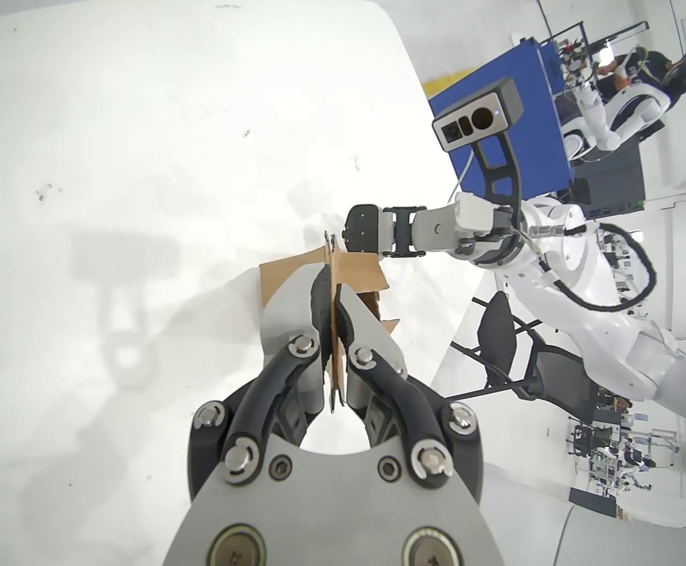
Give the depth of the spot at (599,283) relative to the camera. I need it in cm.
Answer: Roughly 29.2 cm.
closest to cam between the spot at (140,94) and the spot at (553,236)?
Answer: The spot at (140,94).
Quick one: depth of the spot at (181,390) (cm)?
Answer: Roughly 20.6 cm.
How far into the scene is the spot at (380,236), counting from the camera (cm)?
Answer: Roughly 24.9 cm.
